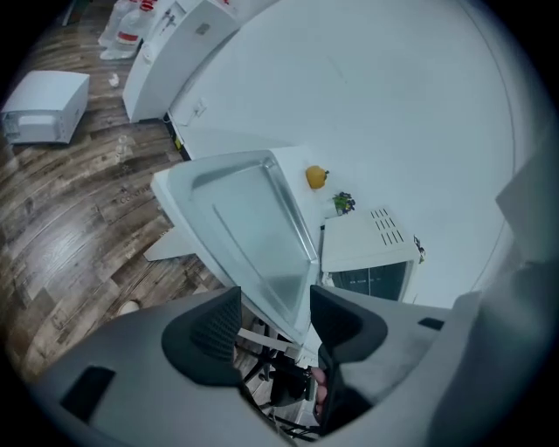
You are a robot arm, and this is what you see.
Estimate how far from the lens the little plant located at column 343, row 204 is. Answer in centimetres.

56.2 cm

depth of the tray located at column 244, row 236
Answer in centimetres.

16.9 cm

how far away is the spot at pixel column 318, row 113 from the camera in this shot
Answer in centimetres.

44.8 cm

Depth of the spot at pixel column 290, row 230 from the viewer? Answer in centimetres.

27.7 cm

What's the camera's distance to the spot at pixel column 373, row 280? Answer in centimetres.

52.1 cm

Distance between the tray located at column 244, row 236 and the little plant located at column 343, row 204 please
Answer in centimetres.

53.0 cm

